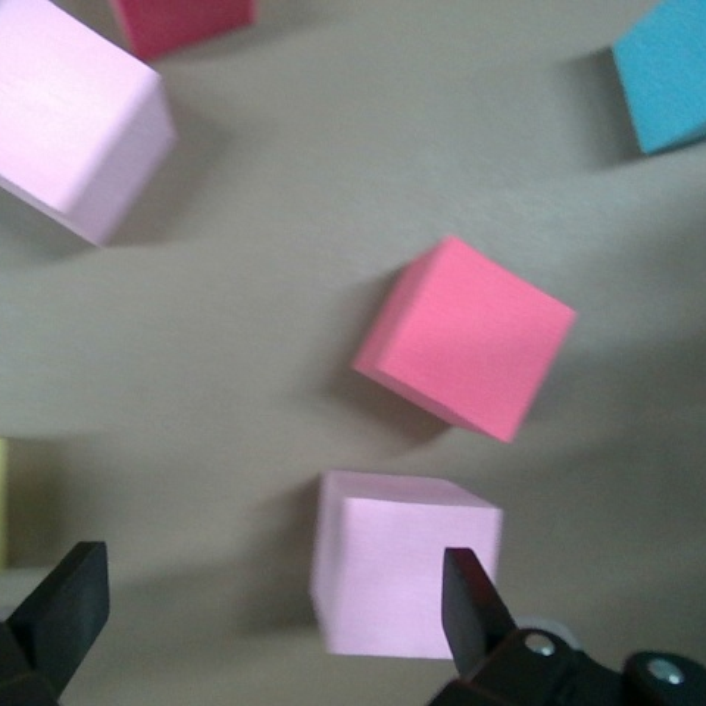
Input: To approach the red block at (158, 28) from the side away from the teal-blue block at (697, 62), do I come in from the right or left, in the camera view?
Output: Left
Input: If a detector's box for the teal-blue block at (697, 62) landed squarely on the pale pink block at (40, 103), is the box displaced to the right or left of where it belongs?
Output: Left
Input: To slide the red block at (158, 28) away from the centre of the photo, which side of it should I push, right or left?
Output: Right
